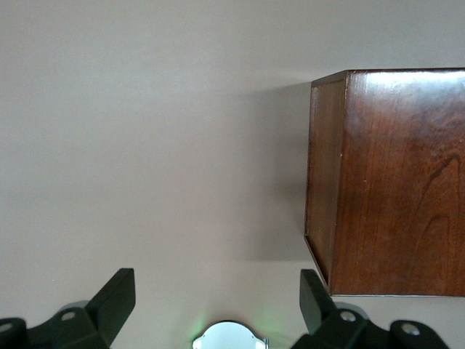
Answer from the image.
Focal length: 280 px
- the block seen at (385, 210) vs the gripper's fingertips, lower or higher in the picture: higher
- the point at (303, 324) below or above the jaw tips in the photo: below
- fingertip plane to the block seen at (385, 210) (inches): 9.9
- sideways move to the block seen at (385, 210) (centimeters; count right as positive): 23.3
